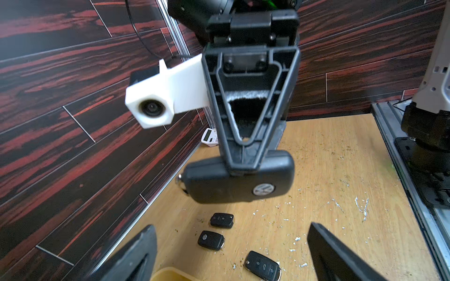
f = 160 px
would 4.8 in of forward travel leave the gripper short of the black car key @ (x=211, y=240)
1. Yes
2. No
1
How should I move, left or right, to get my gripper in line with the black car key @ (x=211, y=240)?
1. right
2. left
2
